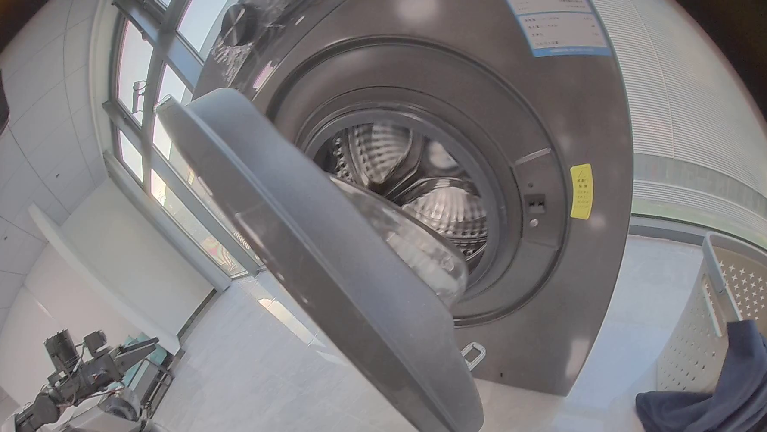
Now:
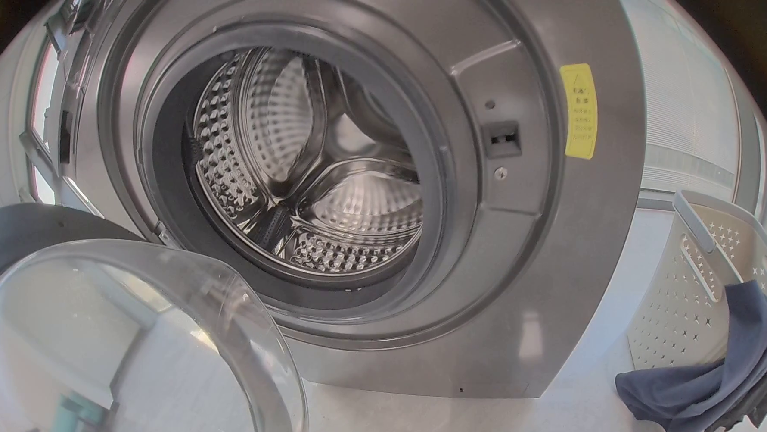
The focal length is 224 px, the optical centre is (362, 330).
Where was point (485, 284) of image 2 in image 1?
[523, 287]
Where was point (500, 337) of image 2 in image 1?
[533, 329]
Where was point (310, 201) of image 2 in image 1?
[401, 202]
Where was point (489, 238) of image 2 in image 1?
[526, 259]
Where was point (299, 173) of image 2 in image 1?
[395, 180]
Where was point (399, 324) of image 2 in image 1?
[461, 309]
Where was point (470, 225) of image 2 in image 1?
[514, 249]
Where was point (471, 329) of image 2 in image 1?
[512, 319]
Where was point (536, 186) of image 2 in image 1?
[554, 232]
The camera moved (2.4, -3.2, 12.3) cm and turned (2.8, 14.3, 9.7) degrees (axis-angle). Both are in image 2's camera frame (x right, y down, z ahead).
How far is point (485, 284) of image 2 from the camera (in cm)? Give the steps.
In image 1: (523, 287)
Lens distortion: too large to triangulate
Depth by eye ≈ 18.4 cm
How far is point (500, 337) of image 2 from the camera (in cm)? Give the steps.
In image 1: (533, 329)
Lens distortion: too large to triangulate
Depth by eye ≈ 23.3 cm
